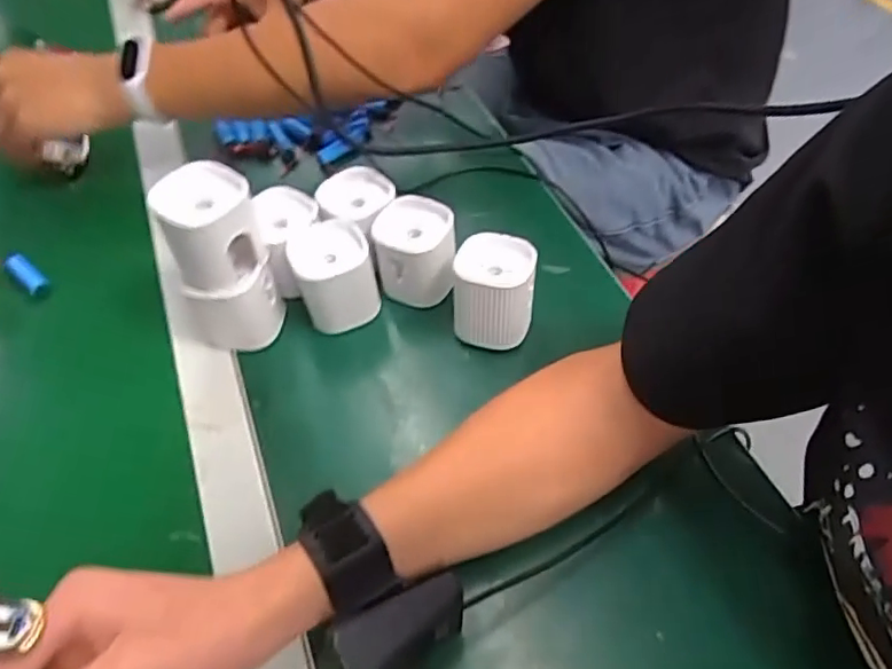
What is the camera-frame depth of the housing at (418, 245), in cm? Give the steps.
Edges: (413, 195), (413, 307)
True span parallel to the image plane ≈ 8.7 cm
Span in the image = 307 − 195 = 112 px
Focal length ≈ 660 px
Distance = focal length × true span ÷ span in the image = 660 × 8.7 ÷ 112 = 51.3 cm
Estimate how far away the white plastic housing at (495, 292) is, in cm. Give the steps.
Edges: (495, 232), (495, 351)
True span parallel to the image plane ≈ 8.6 cm
Span in the image = 351 − 232 = 119 px
Distance = focal length × true span ÷ span in the image = 660 × 8.6 ÷ 119 = 47.7 cm
